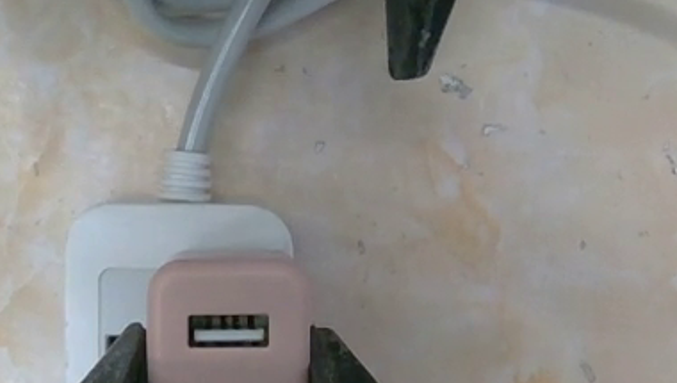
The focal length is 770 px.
[INFO] the pink two-port USB plug at (228, 382) range from camera (centimetres): 11.6
[INFO] distance between the surface at (269, 355) and the white power strip at (182, 232) (centimetres): 5.0
[INFO] depth to the white power strip at (182, 232) (centimetres): 15.9
[INFO] range to the surface at (269, 355) (centimetres): 11.7
[INFO] viewer distance to the surface at (505, 118) (centimetres): 21.3
[INFO] the surface at (18, 373) distance from viewpoint (centimetres): 18.8
